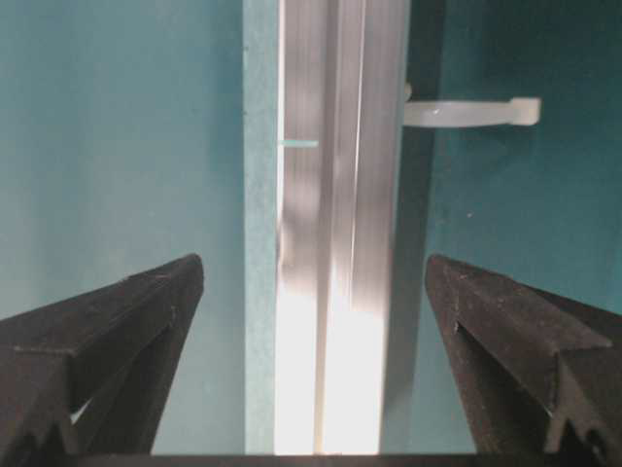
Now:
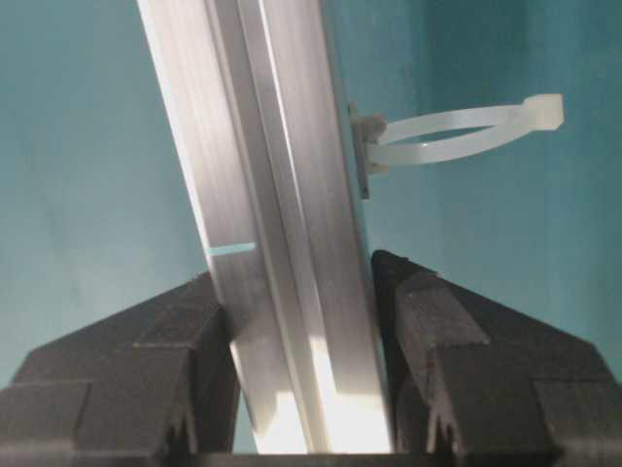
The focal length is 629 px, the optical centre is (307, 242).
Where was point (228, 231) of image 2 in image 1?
moved
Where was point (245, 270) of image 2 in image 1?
moved
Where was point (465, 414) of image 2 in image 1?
on the gripper
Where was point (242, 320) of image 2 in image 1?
moved
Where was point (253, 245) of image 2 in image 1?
moved
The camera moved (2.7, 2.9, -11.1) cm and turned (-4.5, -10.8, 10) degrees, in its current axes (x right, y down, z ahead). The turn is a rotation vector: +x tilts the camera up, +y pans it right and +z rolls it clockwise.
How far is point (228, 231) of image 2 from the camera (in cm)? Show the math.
Same point in image 1: it moved, so can't triangulate
Depth by eye ≈ 11.1 cm
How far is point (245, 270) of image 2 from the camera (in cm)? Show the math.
Same point in image 1: it moved, so can't triangulate
Depth by eye ≈ 11.2 cm
